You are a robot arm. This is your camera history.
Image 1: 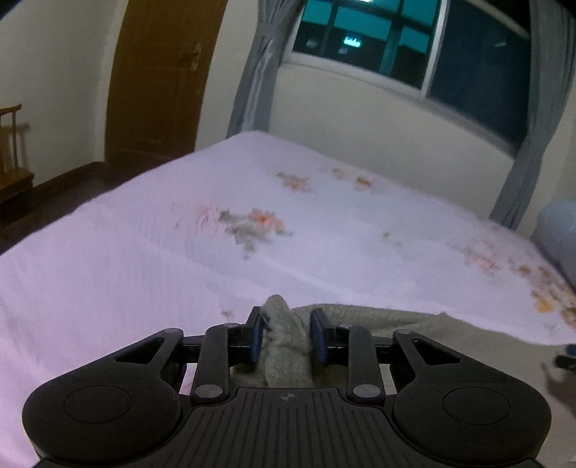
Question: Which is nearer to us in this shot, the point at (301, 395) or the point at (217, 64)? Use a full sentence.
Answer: The point at (301, 395) and the point at (217, 64) differ in depth, and the closer of them is the point at (301, 395).

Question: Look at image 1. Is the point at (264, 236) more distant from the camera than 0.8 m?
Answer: Nope.

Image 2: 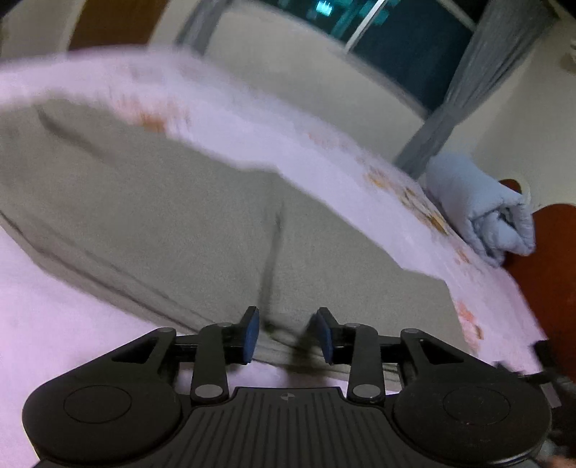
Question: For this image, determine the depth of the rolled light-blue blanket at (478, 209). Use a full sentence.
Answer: Relative to the camera, the rolled light-blue blanket at (478, 209) sits at a depth of 0.857 m.

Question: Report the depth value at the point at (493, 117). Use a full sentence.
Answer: The photo places the point at (493, 117) at a depth of 1.470 m.

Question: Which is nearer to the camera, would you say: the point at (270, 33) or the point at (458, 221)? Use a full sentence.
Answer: The nearer to the camera, of the point at (270, 33) and the point at (458, 221), is the point at (458, 221).

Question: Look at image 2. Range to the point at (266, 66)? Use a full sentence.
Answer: The point at (266, 66) lies at roughly 1.414 m from the camera.

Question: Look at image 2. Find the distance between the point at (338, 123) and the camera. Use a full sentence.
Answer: The range from the camera to the point at (338, 123) is 1.636 m.

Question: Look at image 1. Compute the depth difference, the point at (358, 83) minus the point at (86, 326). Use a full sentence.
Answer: The distance from the camera to the point at (358, 83) exceeds that to the point at (86, 326) by 1.063 m.

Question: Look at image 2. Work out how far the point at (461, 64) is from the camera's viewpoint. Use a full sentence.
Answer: The depth of the point at (461, 64) is 1.249 m.

